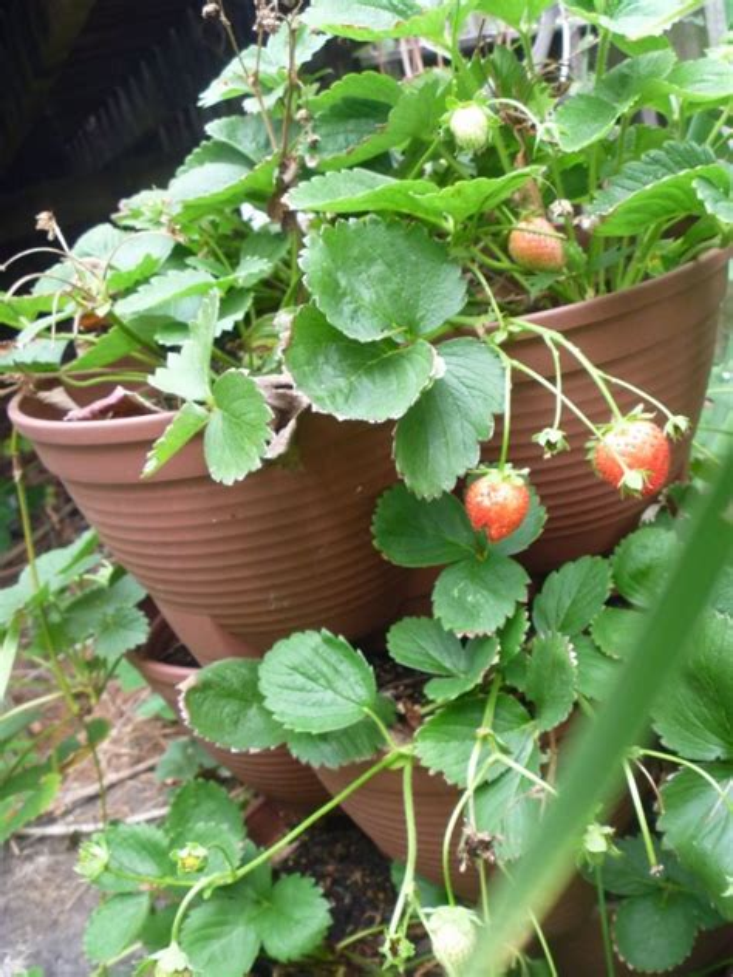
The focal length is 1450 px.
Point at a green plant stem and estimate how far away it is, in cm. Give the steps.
Location: (277, 846)
Edges: (172, 929), (395, 756)
Size in pixels = sqrt((395 - 172)^2 + (929 - 756)^2) = 282 px
True size ≈ 11.9 cm
Depth = focal length * true size / size in pixels = 1450 * 11.9 / 282 = 61.2 cm
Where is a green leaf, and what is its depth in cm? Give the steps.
Location: (407, 194)
Edges: (286, 197), (540, 172)
Size in pixels = sqrt((540 - 286)^2 + (197 - 172)^2) = 255 px
True size ≈ 9.7 cm
Depth = focal length * true size / size in pixels = 1450 * 9.7 / 255 = 55.2 cm
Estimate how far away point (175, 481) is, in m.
0.598
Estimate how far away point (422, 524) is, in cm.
60.5
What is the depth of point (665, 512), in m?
0.668
